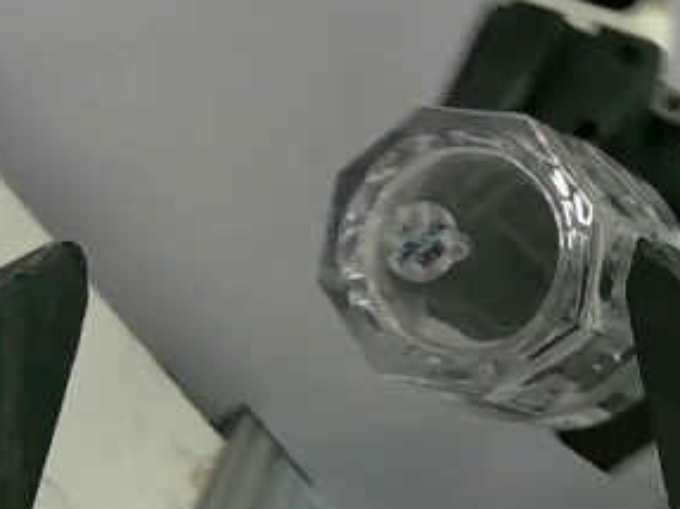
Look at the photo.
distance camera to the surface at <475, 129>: 16cm
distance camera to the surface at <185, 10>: 74cm
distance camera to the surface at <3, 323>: 12cm
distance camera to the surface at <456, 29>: 71cm
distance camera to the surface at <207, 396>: 87cm
